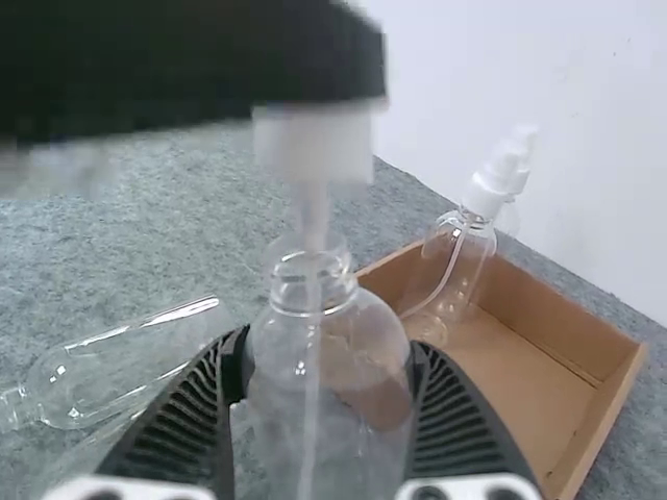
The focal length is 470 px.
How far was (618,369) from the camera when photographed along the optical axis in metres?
0.309

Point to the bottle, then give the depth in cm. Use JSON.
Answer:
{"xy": [314, 314], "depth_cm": 11.3}

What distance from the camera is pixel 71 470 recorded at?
222 millimetres

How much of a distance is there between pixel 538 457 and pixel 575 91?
0.983 ft

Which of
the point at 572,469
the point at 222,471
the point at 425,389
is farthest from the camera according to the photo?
the point at 572,469

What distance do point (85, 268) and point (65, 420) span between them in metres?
0.117

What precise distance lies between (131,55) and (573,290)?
448mm

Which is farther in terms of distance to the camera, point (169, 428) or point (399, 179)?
point (399, 179)

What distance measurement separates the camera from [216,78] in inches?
2.41

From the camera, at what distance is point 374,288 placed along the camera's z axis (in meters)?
0.313

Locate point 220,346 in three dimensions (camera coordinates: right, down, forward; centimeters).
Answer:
(-3.2, 2.5, 12.4)

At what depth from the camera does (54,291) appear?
30.1cm

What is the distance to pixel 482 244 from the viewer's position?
0.913 ft

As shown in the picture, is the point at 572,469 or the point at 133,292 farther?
the point at 133,292

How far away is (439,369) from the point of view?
11.6 cm

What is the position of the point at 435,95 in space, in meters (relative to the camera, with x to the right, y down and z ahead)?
(0.095, -0.163, 0.491)

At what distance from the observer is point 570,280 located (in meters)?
0.445

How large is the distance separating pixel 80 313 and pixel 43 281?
0.039 meters
